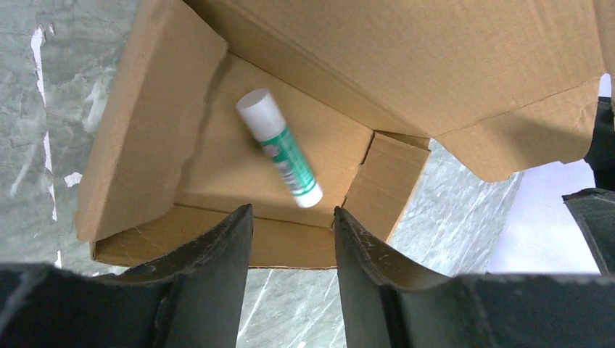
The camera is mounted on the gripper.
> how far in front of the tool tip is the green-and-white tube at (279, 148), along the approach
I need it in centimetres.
Looks like 4.5 centimetres.
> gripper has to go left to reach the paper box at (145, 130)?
Yep
